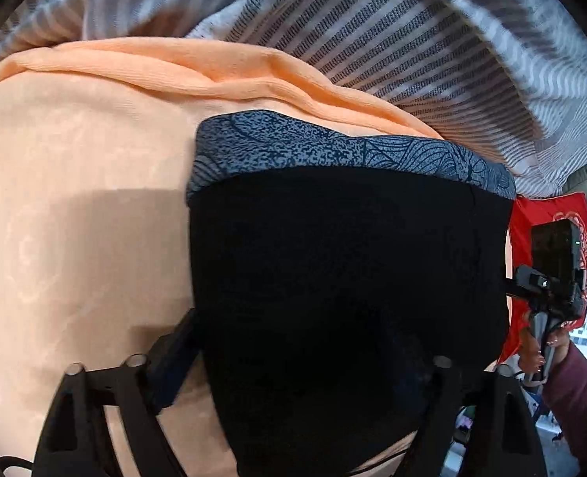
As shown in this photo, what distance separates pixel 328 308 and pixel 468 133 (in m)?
0.261

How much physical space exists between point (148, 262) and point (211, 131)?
0.073 meters

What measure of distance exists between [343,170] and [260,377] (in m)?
0.095

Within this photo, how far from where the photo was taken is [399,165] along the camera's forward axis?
0.345 feet

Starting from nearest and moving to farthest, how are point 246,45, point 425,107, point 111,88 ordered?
point 111,88
point 246,45
point 425,107

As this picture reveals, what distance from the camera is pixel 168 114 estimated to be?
0.115 metres

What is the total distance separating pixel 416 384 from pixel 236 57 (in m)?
0.178

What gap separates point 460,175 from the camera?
0.124m

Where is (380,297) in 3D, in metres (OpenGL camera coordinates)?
(0.039, -0.026, -0.100)

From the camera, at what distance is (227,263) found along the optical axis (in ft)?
0.304

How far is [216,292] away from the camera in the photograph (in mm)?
94

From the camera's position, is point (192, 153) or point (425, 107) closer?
point (192, 153)

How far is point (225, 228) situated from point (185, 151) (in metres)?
0.069

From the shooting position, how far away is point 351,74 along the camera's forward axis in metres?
0.150

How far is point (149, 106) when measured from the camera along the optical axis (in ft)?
0.348

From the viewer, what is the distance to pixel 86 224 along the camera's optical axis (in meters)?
0.090

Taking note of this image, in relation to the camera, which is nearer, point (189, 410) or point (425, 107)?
point (189, 410)

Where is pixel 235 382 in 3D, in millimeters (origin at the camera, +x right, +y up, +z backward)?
(-26, -63, -91)

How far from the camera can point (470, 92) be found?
139mm

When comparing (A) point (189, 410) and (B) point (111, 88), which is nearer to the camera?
(B) point (111, 88)

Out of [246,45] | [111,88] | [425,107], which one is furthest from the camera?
[425,107]

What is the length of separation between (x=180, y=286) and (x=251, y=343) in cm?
5.6

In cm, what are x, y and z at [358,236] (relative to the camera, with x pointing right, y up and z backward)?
(2.8, 0.1, -10.0)
